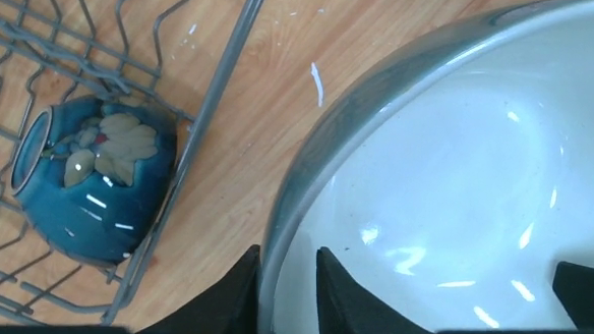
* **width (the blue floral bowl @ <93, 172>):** 10 cm
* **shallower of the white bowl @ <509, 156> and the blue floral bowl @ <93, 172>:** the white bowl
